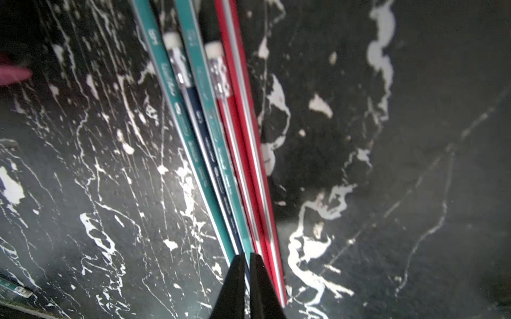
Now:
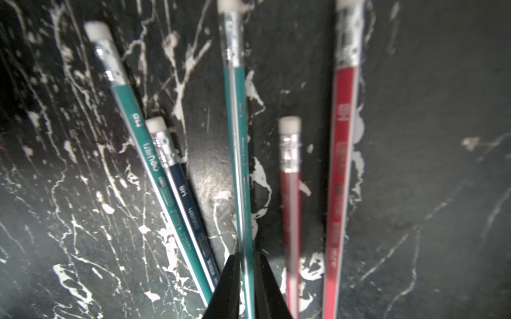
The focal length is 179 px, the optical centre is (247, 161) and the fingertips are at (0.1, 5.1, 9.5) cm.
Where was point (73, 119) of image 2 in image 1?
[94, 49]
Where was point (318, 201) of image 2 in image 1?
[339, 123]
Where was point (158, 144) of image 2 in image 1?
[175, 61]
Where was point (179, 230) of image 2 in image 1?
[197, 163]
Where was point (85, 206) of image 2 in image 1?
[107, 147]
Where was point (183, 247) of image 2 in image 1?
[200, 185]
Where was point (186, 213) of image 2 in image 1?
[204, 143]
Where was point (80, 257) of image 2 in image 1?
[104, 204]
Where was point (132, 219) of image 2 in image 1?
[151, 158]
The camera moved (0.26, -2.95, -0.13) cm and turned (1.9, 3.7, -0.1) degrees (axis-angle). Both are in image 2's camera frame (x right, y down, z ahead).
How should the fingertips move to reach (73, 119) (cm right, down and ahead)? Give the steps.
Match in image 1: (94, 49)
Lens distortion: small
Without the rotation = (94, 49) rotated by (-1.9, -3.7, 0.1) degrees = (77, 50)
Disparity in y = 50 - 119 = -69 px
Pixels from centre = 50 - 161 = -111 px
Depth = (focal length * move down - pixels from centre * move ahead) / disparity = (179 * (-2.95) - (-111) * (-0.13)) / (-69) = (-528.05 - 14.43) / (-69) = -542.48 / (-69) = 7.9 cm
Right of the camera = (x - centre x) * depth / focal length = (73 - 247) * 7.9 / 179 = -7.7 cm
Down from the camera = (y - centre y) * depth / focal length = (119 - 161) * 7.9 / 179 = -1.9 cm
Offset = (right, down, depth) - fingertips = (-7.7, -1.9, 7.9) - (0.1, 5.1, 9.5) = (-7.8, -7.0, -1.6) cm
Between the fingers? no
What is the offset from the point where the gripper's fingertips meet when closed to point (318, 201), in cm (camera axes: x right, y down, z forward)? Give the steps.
Match in image 1: (339, 123)
Lens distortion: small
Without the rotation = (339, 123) rotated by (-1.9, -3.7, 0.1) degrees = (324, 130)
Disparity in y = 130 - 201 = -71 px
Pixels from centre = 130 - 161 = -31 px
Depth = (focal length * move down - pixels from centre * move ahead) / disparity = (179 * (-2.95) - (-31) * (-0.13)) / (-71) = (-528.05 - 4.03) / (-71) = -532.08 / (-71) = 7.5 cm
Right of the camera = (x - centre x) * depth / focal length = (318 - 247) * 7.5 / 179 = 3.0 cm
Down from the camera = (y - centre y) * depth / focal length = (201 - 161) * 7.5 / 179 = 1.7 cm
Offset = (right, down, depth) - fingertips = (3.0, 1.7, 7.5) - (0.1, 5.1, 9.5) = (2.9, -3.4, -2.0) cm
Between the fingers? no
